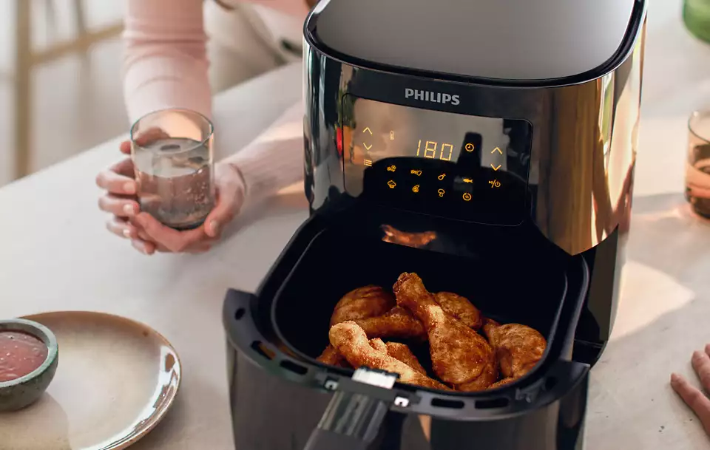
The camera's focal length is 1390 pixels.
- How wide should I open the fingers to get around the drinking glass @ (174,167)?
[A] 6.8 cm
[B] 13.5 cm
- [A] 6.8 cm
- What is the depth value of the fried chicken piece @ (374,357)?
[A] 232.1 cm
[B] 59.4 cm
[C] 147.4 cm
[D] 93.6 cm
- [D] 93.6 cm
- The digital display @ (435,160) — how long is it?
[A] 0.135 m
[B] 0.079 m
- [A] 0.135 m
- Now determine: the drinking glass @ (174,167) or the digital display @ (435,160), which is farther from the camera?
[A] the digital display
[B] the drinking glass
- [B] the drinking glass
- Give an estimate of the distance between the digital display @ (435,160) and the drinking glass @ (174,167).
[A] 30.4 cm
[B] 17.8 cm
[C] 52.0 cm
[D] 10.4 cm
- [A] 30.4 cm
